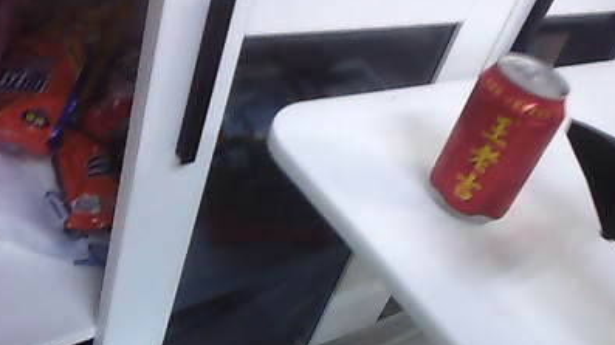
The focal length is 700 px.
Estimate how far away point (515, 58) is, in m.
0.48
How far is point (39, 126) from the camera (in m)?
0.71
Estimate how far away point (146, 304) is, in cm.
66.9
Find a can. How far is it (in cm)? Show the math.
Position in the image: (499, 140)
Opposite edges: (461, 215), (540, 61)
Apparent span = sqrt((540 - 461)^2 + (215 - 61)^2) = 173 px
Physical span ≈ 12.1 cm
Distance = focal length * physical span / apparent span = 700 * 12.1 / 173 = 49.0 cm
